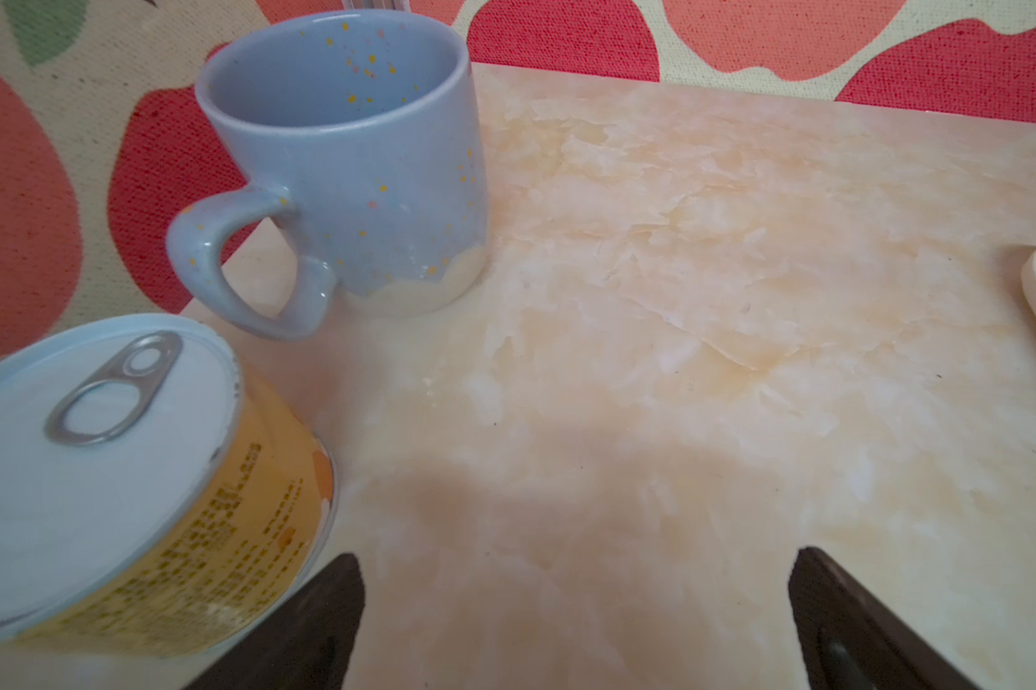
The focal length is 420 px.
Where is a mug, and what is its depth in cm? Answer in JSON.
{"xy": [340, 98], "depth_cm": 19.0}
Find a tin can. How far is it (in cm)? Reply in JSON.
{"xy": [156, 476], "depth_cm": 9.9}
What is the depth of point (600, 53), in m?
0.376
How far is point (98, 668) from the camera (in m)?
0.125
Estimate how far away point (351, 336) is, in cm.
19.7
